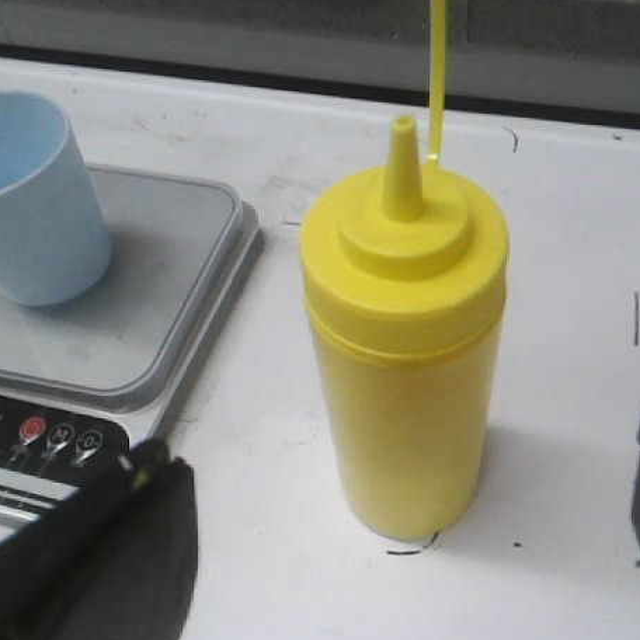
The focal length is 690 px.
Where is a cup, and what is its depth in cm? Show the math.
Pixel: (27, 219)
Endpoints: (31, 94), (31, 305)
Span in the image = 305 - 94 = 211 px
Real span ≈ 9.8 cm
Distance from the camera = focal length * real span / span in the image = 690 * 9.8 / 211 = 32.0 cm
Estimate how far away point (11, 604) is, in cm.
6.9
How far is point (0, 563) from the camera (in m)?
0.077
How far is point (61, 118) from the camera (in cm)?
30.2
